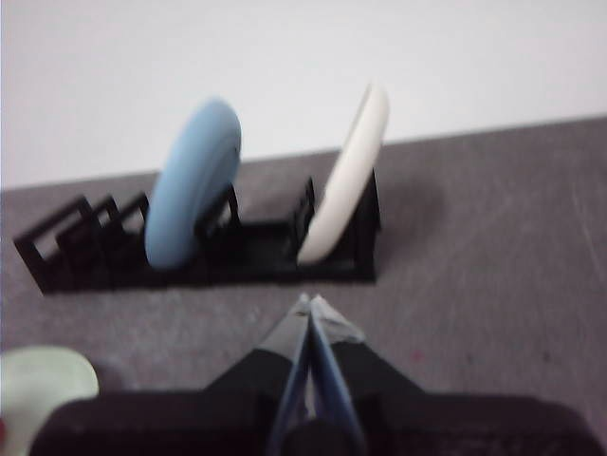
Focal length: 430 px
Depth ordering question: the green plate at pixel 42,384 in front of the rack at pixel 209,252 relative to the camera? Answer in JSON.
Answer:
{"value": true}
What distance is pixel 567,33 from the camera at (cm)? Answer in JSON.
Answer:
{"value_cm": 66.1}
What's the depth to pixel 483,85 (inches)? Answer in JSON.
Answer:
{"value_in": 28.2}
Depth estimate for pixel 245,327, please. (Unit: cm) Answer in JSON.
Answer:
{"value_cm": 40.5}
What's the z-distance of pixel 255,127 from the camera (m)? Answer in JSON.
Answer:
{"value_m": 0.812}
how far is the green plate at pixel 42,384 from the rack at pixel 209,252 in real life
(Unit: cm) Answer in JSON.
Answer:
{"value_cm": 19.4}
